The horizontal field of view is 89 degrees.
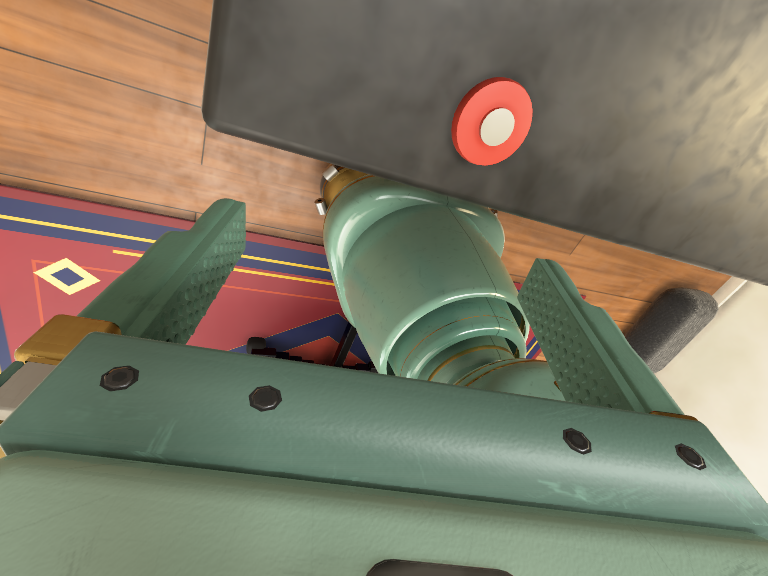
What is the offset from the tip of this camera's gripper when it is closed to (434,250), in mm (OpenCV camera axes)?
(92, -57, 580)

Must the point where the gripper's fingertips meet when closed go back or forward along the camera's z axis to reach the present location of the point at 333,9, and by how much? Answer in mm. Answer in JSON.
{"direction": "forward", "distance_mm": 53}

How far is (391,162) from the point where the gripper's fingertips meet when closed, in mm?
135

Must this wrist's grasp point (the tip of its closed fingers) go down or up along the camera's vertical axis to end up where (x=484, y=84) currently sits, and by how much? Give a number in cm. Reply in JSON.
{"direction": "up", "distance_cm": 11.4}

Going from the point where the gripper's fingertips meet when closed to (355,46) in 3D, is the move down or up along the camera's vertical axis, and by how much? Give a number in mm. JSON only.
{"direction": "up", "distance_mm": 122}

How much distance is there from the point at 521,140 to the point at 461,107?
5.3 cm

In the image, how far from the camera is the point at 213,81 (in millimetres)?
213

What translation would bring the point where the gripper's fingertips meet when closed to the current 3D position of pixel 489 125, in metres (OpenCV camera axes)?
(0.066, -0.093, 0.103)

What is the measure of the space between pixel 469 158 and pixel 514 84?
2.01 inches

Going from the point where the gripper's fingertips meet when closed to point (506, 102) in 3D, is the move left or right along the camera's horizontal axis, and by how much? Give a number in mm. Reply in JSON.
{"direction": "right", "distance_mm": 76}

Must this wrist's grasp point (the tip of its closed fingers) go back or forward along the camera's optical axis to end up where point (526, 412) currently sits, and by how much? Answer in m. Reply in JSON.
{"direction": "back", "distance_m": 0.085}

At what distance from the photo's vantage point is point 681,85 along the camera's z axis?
284mm

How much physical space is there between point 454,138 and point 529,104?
0.05m

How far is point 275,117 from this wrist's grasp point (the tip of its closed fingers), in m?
0.14

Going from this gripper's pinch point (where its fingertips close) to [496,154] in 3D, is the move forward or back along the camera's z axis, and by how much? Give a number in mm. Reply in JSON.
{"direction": "forward", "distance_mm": 121}

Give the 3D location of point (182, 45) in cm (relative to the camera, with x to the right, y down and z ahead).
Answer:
(-40.7, -49.0, 78.8)

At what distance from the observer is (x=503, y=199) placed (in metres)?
0.31

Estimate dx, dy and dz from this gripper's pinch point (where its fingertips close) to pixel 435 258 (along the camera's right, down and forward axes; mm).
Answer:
(92, -41, 566)

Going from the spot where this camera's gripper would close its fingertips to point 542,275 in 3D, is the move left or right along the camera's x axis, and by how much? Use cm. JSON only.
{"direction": "right", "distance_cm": 5.6}

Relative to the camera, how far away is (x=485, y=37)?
0.23 meters
